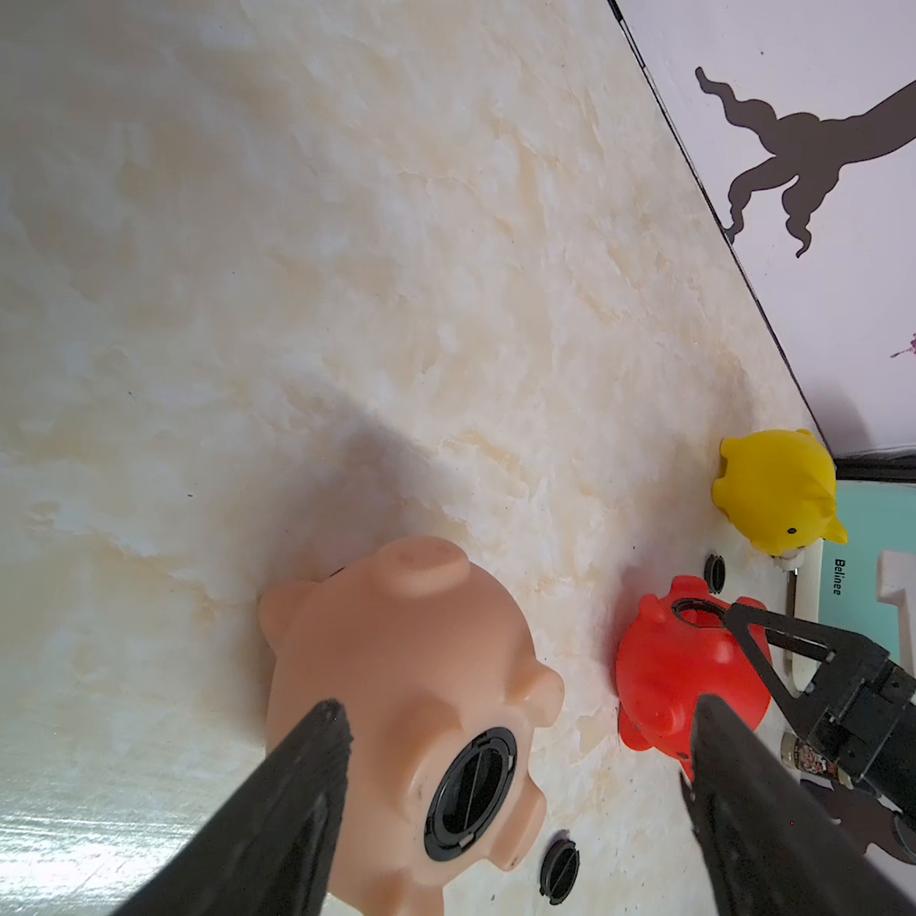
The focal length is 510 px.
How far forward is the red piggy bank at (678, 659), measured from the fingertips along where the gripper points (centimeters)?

19.3 centimeters

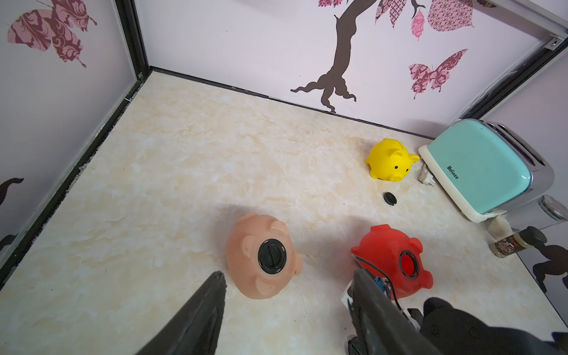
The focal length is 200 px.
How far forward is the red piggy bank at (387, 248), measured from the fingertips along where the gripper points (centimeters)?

19.0 centimeters

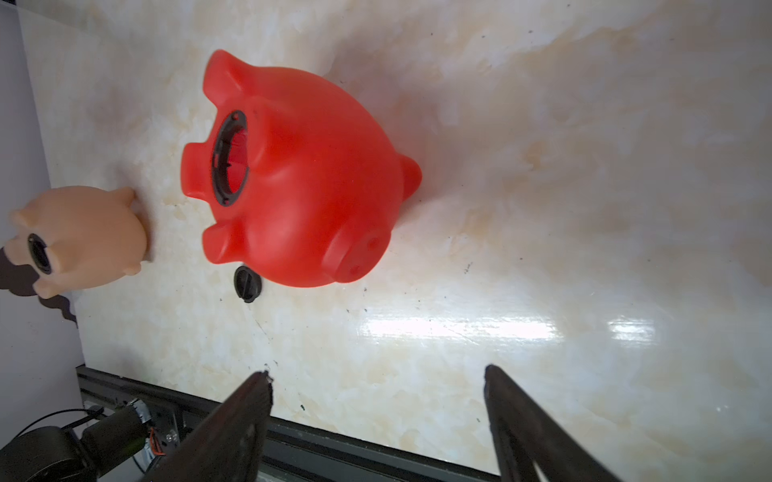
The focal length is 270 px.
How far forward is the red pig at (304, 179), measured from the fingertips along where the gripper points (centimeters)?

4.5 centimeters

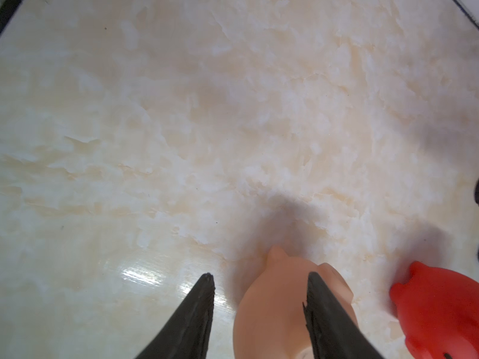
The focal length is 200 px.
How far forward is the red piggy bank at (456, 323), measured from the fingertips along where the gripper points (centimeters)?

6.6 centimeters

